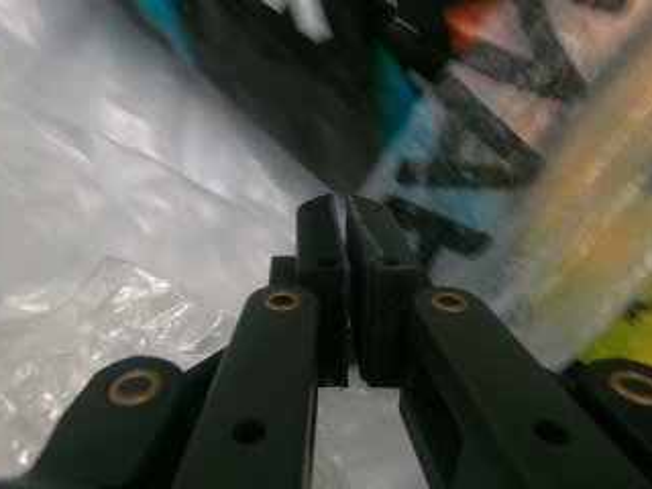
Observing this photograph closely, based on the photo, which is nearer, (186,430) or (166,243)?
(186,430)

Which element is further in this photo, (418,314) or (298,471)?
(418,314)

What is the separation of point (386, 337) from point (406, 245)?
19 millimetres

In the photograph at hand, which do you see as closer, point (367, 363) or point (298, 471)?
point (298, 471)

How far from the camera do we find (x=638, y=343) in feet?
0.55

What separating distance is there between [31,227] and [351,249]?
12.1 cm

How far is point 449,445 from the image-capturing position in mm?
67

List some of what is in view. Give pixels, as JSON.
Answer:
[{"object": "chip packet", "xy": [337, 92]}]

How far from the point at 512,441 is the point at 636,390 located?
0.03 meters

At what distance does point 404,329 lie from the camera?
82mm

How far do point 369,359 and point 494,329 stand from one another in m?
0.03

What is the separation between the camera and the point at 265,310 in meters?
0.07

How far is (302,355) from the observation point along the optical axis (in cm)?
6.1

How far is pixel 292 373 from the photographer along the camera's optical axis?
58 mm

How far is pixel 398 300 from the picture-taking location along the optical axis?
81mm

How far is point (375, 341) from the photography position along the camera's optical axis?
0.08 m

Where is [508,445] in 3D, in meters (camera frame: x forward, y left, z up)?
(0.047, -0.019, -0.021)

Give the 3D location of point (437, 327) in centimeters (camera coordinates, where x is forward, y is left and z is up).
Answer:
(6.7, -1.7, -1.2)
